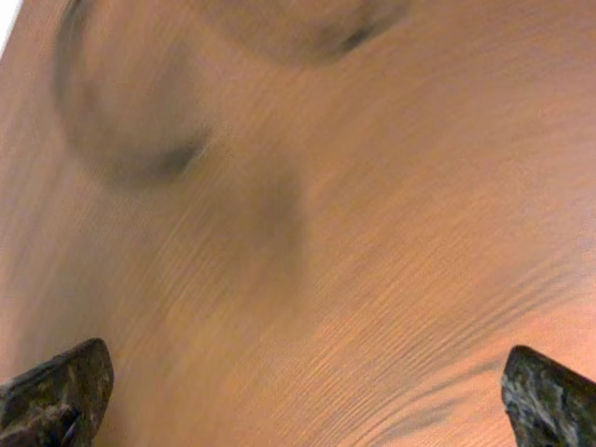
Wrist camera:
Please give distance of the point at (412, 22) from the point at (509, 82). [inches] 2.3 inches.
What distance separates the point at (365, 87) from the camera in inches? 8.8 inches.
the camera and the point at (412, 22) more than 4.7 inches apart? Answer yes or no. Yes.
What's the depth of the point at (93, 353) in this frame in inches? 3.5 inches.
